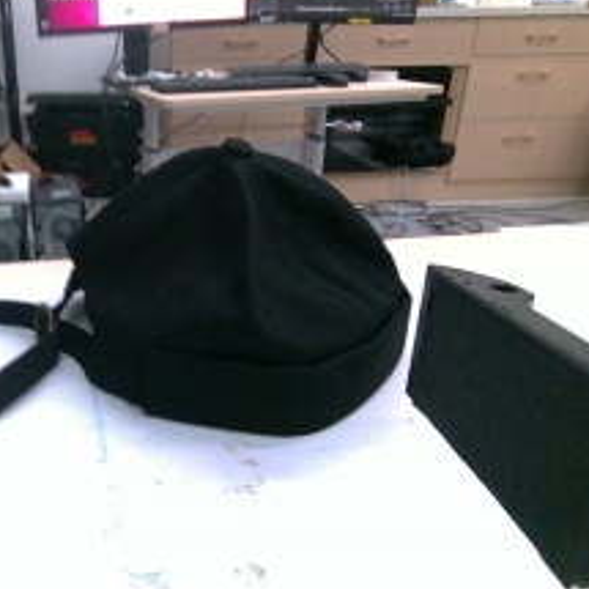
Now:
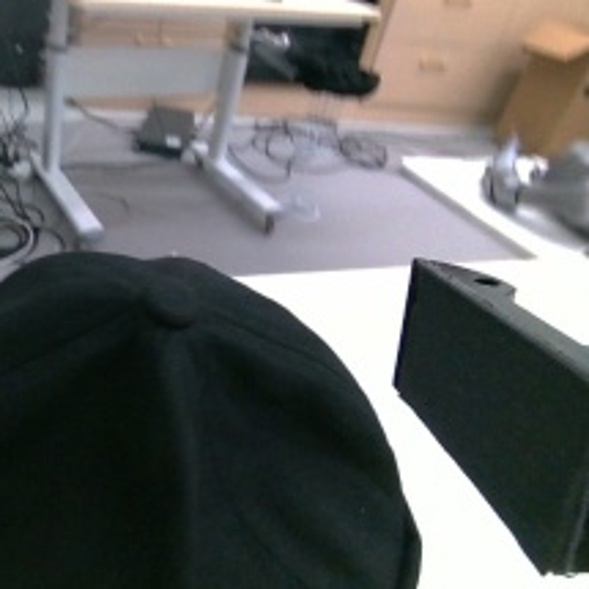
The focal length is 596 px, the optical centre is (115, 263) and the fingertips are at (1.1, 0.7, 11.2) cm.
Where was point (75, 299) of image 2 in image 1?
[178, 162]
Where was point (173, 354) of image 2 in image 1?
[241, 168]
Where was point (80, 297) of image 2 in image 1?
[182, 160]
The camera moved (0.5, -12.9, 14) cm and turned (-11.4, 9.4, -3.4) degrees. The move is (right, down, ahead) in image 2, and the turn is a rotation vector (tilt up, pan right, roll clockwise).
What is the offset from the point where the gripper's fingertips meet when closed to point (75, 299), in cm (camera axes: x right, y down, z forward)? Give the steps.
Same point in image 1: (178, 162)
Lens distortion: small
Without the rotation = (178, 162) rotated by (11.4, -9.4, 3.4) degrees = (90, 36)
Parallax in y = 36 − 299 = -263 px
Pixels from centre = 36 − 263 = -227 px
Depth = (focal length × move down − pixels from centre × move ahead) / parallax = (596 × (-12.9) − (-227) × 14) / (-263) = (-7688.4 − (-3178)) / (-263) = -4510.4 / (-263) = 17.1 cm
Right of the camera = (x − centre x) × depth / focal length = (75 − 115) × 17.1 / 596 = -1.1 cm
Down from the camera = (y − centre y) × depth / focal length = (299 − 263) × 17.1 / 596 = 1.0 cm
Offset = (right, down, depth) − fingertips = (-1.1, 1.0, 17.1) − (1.1, 0.7, 11.2) = (-2.2, 0.3, 5.9) cm
Between the fingers? no
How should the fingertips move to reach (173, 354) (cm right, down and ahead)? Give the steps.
Same point in image 1: (241, 168)
Lens distortion: small
Without the rotation = (241, 168) rotated by (11.4, -9.4, 3.4) degrees = (154, 49)
Parallax in y = 49 − 354 = -305 px
Pixels from centre = 49 − 263 = -214 px
Depth = (focal length × move down − pixels from centre × move ahead) / parallax = (596 × (-12.9) − (-214) × 14) / (-305) = (-7688.4 − (-2996)) / (-305) = -4692.4 / (-305) = 15.4 cm
Right of the camera = (x − centre x) × depth / focal length = (173 − 115) × 15.4 / 596 = 1.5 cm
Down from the camera = (y − centre y) × depth / focal length = (354 − 263) × 15.4 / 596 = 2.4 cm
Offset = (right, down, depth) − fingertips = (1.5, 2.4, 15.4) − (1.1, 0.7, 11.2) = (0.4, 1.7, 4.2) cm
Between the fingers? no
